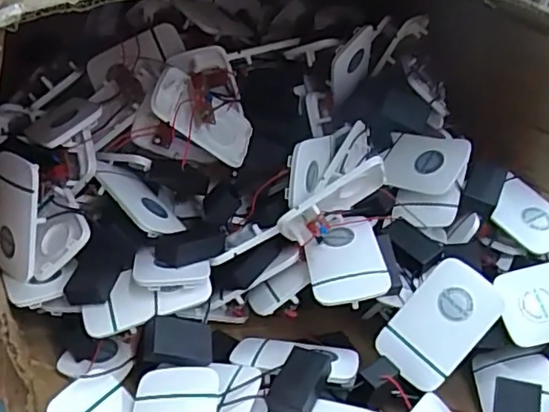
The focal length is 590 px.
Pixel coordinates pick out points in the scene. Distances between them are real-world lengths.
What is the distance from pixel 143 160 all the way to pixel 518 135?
1.100 feet

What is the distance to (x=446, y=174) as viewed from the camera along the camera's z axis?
512 mm

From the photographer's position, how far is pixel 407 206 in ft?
1.752

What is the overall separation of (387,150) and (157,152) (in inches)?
8.55

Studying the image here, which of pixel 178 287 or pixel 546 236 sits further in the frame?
pixel 546 236

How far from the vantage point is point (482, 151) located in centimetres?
57.2

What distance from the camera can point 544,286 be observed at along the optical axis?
1.540ft

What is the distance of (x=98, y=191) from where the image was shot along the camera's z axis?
18.93 inches

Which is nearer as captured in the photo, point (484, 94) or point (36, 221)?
point (36, 221)

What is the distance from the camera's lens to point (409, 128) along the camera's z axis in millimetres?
581

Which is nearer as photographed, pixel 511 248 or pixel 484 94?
pixel 511 248

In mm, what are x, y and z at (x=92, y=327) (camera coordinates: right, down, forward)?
(-141, 93, 453)

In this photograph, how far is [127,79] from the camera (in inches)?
20.76

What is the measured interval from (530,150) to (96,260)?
1.268 feet

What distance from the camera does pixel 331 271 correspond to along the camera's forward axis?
0.456 metres

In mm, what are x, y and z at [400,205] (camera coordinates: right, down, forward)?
(115, -1, 538)

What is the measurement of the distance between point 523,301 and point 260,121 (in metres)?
0.265

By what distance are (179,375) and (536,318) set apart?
0.908 feet

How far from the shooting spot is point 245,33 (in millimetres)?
609

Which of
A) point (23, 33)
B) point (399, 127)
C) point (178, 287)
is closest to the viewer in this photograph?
point (178, 287)

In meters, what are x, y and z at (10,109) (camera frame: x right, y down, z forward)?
(-0.245, -0.090, 0.541)

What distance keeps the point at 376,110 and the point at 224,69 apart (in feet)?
0.496

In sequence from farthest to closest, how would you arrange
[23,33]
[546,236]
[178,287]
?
1. [23,33]
2. [546,236]
3. [178,287]
